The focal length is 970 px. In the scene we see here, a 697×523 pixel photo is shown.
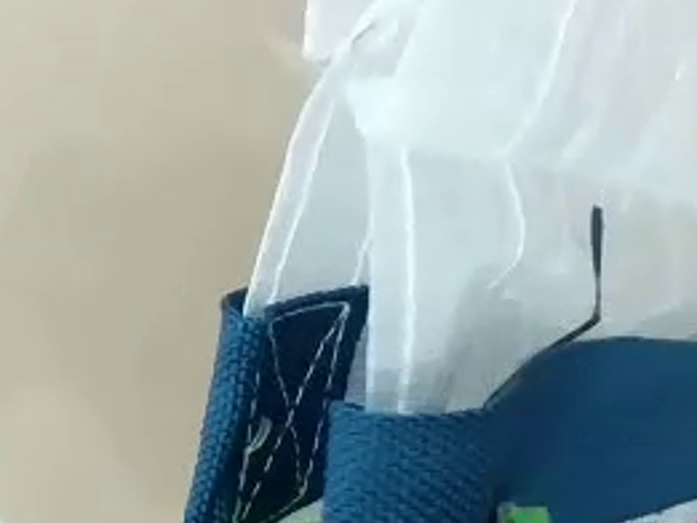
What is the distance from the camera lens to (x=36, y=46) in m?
0.495

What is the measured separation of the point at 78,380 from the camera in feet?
1.719

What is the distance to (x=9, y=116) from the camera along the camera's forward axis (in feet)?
1.689

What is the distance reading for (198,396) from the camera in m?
0.478

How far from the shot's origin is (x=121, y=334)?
0.499 meters

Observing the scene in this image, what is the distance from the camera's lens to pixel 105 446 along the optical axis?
1.715 feet

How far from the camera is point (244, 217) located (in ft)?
1.448

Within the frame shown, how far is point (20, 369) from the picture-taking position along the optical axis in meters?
0.550

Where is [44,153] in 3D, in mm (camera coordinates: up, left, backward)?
(61, 164, -505)

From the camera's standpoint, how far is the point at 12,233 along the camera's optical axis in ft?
1.742
